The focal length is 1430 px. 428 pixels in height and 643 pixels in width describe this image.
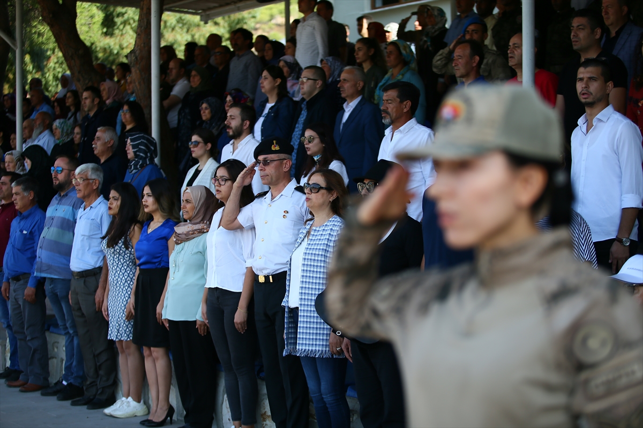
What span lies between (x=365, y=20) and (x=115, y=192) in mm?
13689

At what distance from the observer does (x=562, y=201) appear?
2.73 metres

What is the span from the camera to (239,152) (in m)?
13.2

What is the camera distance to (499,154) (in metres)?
2.60

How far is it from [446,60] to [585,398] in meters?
11.1

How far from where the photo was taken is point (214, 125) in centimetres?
1573

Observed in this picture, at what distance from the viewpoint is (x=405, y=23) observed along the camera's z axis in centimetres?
1770

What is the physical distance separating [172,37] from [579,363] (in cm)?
6360

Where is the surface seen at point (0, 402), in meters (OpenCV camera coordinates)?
(-3.14, 1.85, 14.03)

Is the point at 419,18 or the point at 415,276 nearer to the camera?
the point at 415,276

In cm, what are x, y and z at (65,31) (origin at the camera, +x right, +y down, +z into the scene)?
(-321, -230, 1802)

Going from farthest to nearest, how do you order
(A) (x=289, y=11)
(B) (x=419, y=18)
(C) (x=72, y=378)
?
(A) (x=289, y=11)
(B) (x=419, y=18)
(C) (x=72, y=378)

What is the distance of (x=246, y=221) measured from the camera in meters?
10.4

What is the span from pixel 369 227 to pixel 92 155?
13.9 metres

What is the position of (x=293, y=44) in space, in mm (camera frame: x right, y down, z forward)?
(-372, -2294, 19344)

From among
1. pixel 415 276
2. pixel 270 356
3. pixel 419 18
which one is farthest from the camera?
pixel 419 18

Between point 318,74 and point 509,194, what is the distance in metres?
11.0

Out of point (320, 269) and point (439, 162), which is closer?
point (439, 162)

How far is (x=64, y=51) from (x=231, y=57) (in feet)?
8.33

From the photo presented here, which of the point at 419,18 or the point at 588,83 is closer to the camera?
the point at 588,83

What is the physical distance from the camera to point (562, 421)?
2.58 metres

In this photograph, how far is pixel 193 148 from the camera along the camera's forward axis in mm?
13344

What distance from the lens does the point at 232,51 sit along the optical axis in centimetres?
2137
